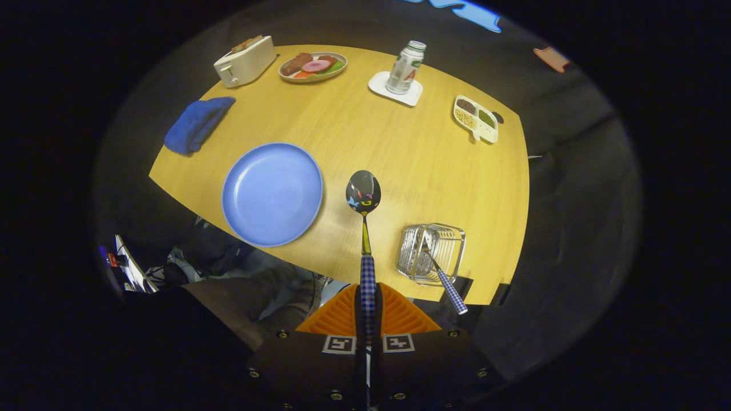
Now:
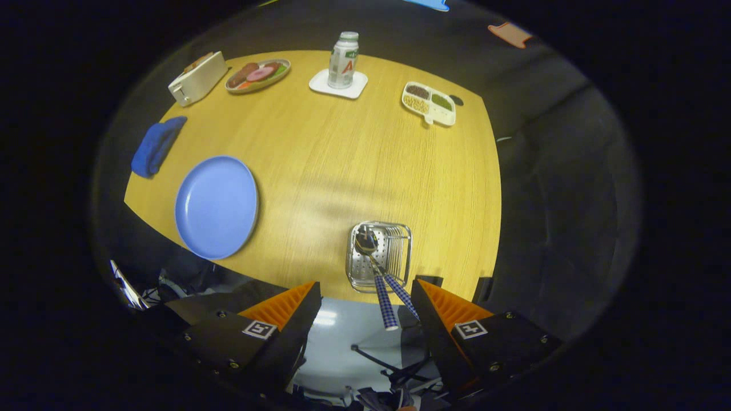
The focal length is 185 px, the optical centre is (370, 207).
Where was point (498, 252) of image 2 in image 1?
[518, 262]
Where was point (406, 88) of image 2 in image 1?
[457, 101]
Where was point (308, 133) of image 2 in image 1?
[370, 134]
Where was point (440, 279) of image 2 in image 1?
[470, 281]
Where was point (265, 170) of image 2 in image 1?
[327, 164]
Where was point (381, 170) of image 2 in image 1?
[435, 178]
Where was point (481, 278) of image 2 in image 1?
[500, 284]
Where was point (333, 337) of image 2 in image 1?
hidden
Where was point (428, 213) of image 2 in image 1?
[469, 220]
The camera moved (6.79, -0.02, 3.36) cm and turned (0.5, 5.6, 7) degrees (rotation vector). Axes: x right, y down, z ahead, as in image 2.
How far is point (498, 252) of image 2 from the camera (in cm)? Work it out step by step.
In image 1: (518, 262)
Lens distortion: too large to triangulate
Depth ≈ 36.9 cm
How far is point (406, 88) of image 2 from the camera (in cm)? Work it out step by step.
In image 1: (457, 101)
Lens distortion: too large to triangulate
Depth ≈ 39.4 cm
